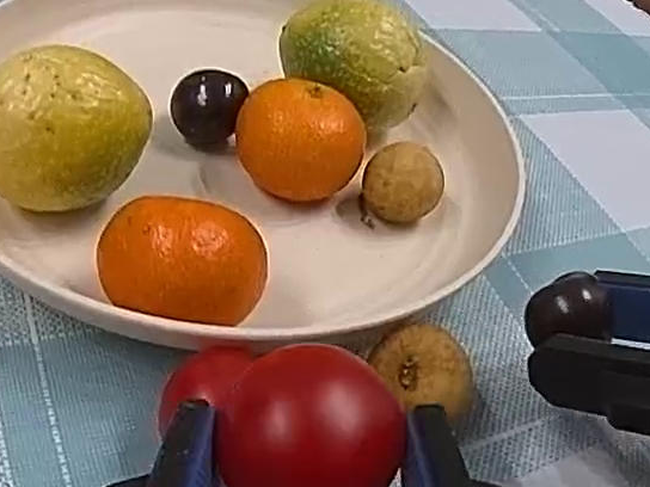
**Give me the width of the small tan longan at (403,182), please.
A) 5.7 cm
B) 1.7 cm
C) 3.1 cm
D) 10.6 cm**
C

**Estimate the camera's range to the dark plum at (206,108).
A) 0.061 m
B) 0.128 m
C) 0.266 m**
C

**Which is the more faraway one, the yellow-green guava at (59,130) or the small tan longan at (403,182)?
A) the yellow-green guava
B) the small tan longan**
B

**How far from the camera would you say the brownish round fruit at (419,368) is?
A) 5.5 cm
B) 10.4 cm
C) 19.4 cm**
C

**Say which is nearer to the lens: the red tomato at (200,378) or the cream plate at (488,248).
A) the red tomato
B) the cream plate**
A

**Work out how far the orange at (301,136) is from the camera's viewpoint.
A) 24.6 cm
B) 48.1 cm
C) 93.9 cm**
A

